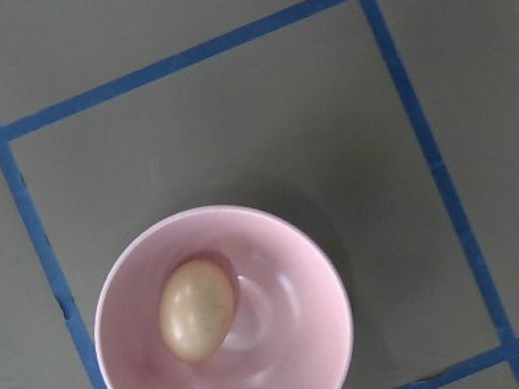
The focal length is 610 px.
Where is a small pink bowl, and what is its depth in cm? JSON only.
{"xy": [286, 385], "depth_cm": 35.3}
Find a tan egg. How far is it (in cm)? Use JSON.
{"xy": [198, 308], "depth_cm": 34.9}
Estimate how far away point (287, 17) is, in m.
0.37
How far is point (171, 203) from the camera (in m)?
0.37
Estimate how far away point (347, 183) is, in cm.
37.2
